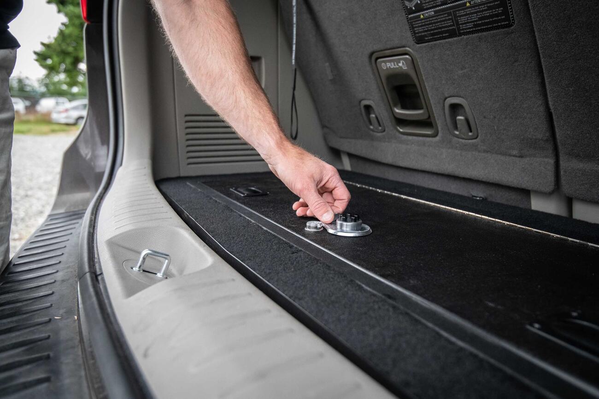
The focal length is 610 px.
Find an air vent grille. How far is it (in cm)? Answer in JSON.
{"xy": [214, 142], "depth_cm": 124.6}
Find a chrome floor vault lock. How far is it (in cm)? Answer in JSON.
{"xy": [342, 226], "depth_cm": 73.1}
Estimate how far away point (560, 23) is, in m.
0.724
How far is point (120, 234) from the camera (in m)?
0.695
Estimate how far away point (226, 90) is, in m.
0.725
